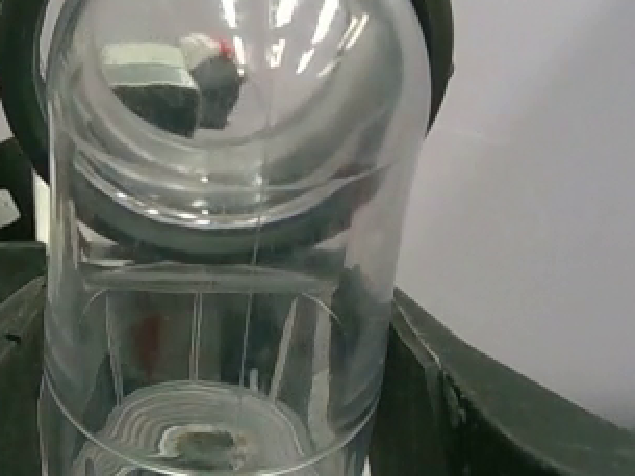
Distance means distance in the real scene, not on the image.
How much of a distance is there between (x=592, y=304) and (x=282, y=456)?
2.888ft

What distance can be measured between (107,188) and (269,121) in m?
0.02

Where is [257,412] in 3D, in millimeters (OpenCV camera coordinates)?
(-8, 22, 104)

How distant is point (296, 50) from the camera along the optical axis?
92mm

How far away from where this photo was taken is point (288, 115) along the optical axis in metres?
0.09

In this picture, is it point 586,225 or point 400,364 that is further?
point 586,225

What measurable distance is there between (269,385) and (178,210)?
2.6 centimetres

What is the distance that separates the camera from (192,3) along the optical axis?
0.299 ft

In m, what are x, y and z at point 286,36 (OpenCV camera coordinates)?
(-0.004, -0.023, 0.092)

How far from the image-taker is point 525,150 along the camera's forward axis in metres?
0.82

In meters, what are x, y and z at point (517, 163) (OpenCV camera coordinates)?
(0.192, -0.074, 0.823)

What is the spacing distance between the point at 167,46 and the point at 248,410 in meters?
0.05

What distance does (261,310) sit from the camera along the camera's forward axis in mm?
100

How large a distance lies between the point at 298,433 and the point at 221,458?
10mm

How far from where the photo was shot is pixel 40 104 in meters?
0.11

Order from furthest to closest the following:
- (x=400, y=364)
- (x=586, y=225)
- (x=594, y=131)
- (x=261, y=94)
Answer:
(x=586, y=225) → (x=594, y=131) → (x=400, y=364) → (x=261, y=94)

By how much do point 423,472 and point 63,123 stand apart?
0.197 ft

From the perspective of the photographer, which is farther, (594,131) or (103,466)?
(594,131)

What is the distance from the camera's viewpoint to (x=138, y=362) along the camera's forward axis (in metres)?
0.10

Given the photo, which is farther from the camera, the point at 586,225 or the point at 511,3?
the point at 586,225

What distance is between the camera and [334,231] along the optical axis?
0.326ft

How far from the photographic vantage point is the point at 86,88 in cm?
9.2

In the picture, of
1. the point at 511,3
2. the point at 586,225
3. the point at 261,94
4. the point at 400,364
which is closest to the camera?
the point at 261,94
